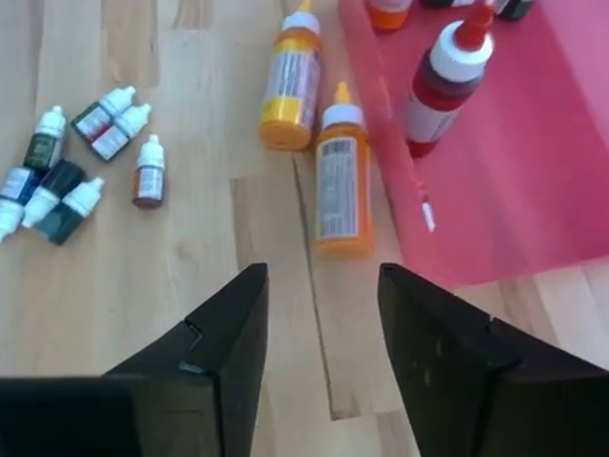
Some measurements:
Suppose you drive the end effector forward by 9 centimeters. Would you still come up short of the round bottles @ 65,167?
[a] Yes [b] No
Answer:
a
which way to nudge the arm for the round bottles @ 65,167, left or right
[a] left [b] right
Answer:
a
